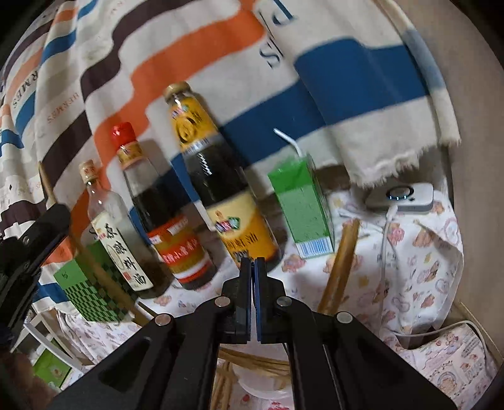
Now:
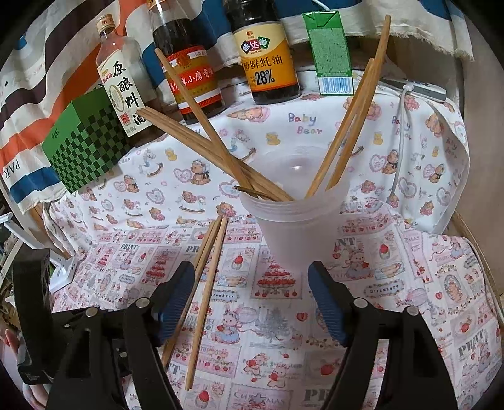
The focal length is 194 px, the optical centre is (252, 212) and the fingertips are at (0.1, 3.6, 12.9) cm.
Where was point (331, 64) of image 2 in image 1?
[306, 228]
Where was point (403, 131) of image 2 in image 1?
[390, 262]
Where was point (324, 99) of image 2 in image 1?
[304, 268]
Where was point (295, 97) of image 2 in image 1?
[278, 263]
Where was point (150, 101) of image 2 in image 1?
[145, 262]
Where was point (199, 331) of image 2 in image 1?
out of view
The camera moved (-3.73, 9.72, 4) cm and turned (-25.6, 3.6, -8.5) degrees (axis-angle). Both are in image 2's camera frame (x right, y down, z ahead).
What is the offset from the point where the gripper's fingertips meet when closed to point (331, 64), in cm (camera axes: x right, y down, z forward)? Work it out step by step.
Match in image 1: (306, 228)
Lens distortion: too large to triangulate
Estimated depth ≈ 15.1 cm
Right of the camera ≈ 8.6 cm
Down from the camera ≈ -16.1 cm
Offset = (right, down, depth) − fingertips = (8.6, -16.1, 15.1) − (0.1, 3.6, 12.9) = (8.5, -19.7, 2.2) cm
Is that point where the fingertips would close? no
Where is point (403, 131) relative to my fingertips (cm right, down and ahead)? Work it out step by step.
Match in image 1: (390, 262)
Lens distortion: too large to triangulate
Estimated depth ≈ 17.0 cm
Right of the camera ≈ 18.9 cm
Down from the camera ≈ -10.2 cm
Offset = (right, down, depth) − fingertips = (18.9, -10.2, 17.0) − (0.1, 3.6, 12.9) = (18.8, -13.8, 4.1) cm
Is that point where the fingertips would close? no
